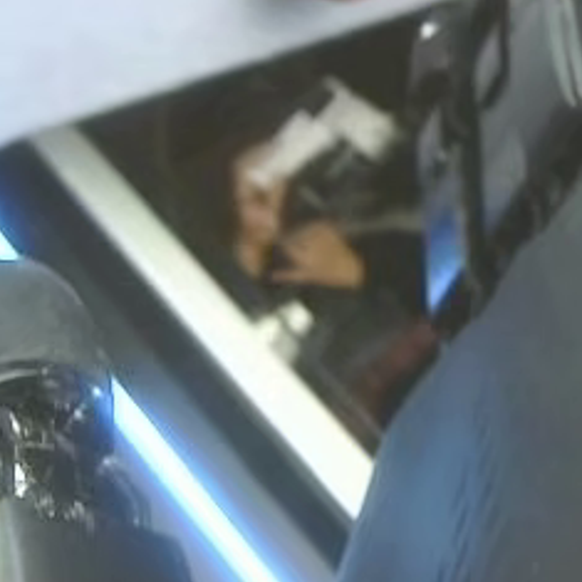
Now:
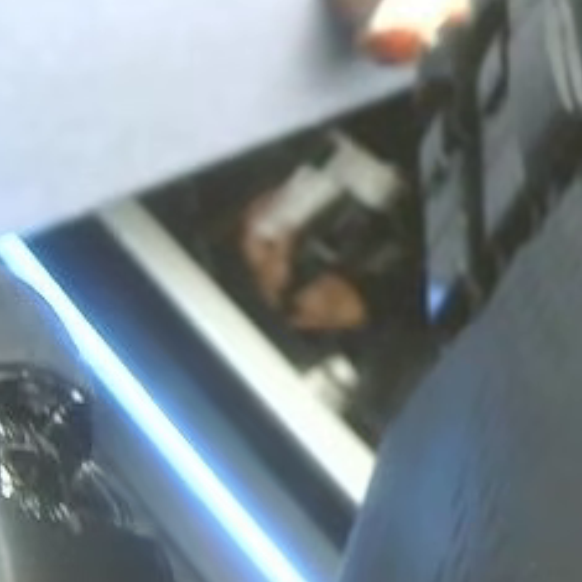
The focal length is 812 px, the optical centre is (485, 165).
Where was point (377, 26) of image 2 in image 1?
out of view
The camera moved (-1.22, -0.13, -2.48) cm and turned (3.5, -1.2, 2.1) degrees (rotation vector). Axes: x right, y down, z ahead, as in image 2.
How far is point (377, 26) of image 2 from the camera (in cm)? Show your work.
In image 1: out of view, so can't triangulate
Depth by eye ≈ 32.2 cm
